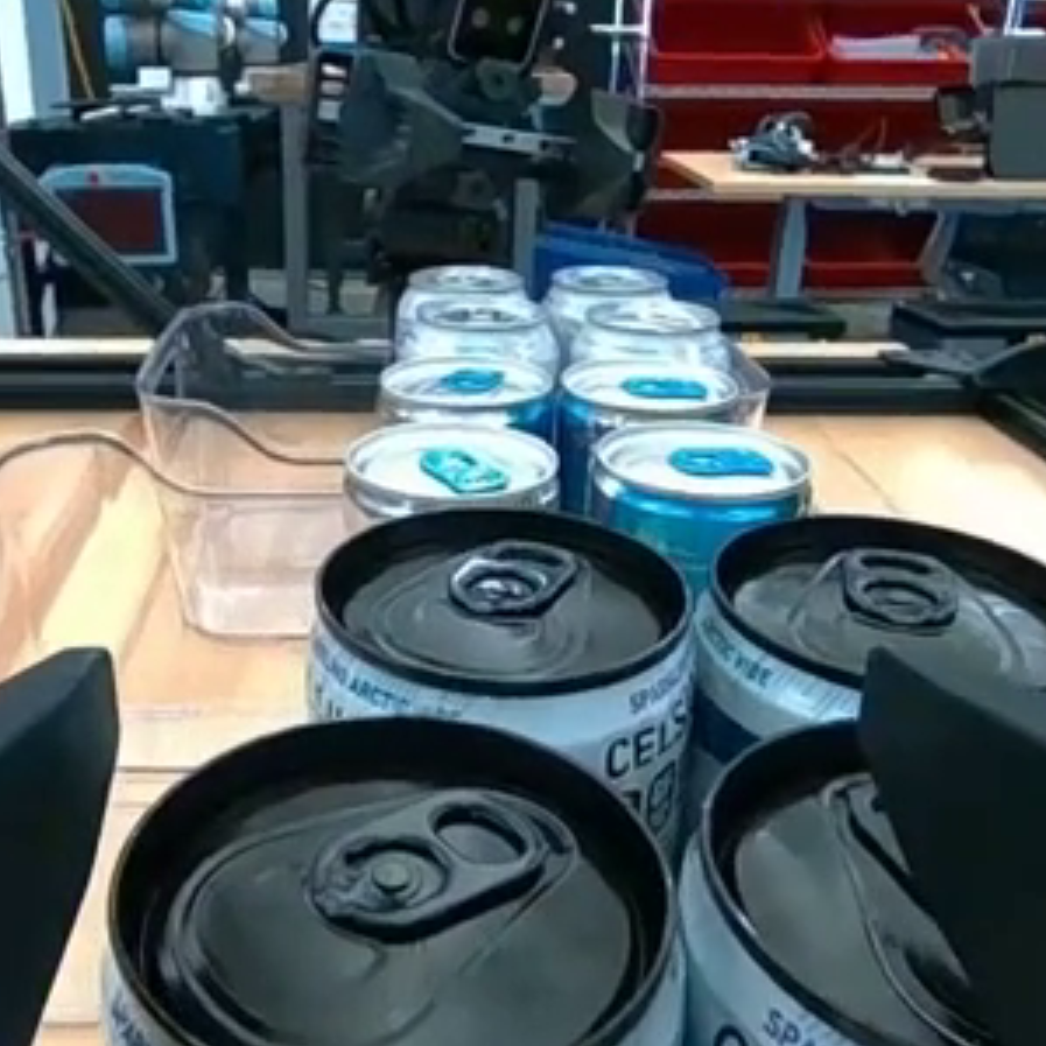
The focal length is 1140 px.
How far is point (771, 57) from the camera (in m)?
3.857
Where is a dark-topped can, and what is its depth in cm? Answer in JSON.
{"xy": [397, 946], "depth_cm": 11.4}
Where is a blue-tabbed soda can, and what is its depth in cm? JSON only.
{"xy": [624, 393], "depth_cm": 33.4}
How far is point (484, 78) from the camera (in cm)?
55.4
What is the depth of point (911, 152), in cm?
354.7
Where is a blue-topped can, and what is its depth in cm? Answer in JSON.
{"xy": [491, 393], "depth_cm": 33.7}
